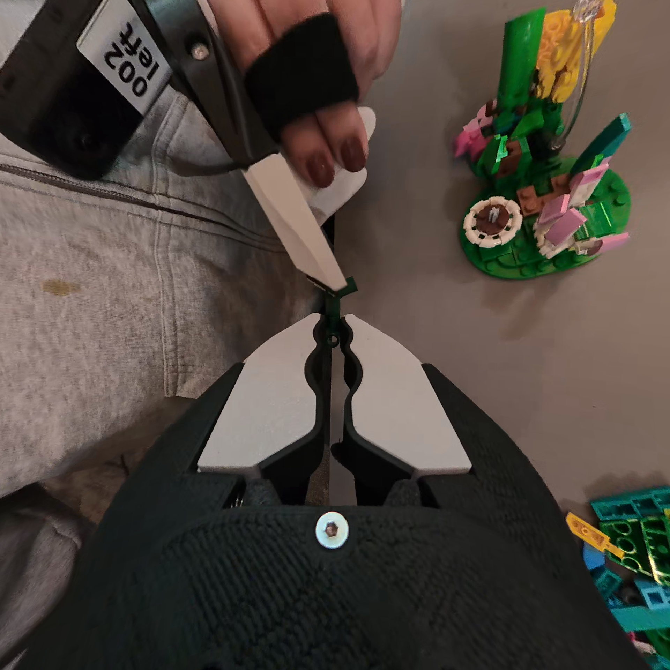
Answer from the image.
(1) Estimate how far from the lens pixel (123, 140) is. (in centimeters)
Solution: 15.4 centimeters
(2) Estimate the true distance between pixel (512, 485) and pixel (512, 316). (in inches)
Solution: 5.2 inches
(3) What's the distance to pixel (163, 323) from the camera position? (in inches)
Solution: 7.4 inches
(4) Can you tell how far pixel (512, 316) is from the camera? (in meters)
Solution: 0.166 meters
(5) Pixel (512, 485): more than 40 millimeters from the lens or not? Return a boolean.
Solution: true
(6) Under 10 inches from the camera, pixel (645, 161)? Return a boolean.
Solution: true
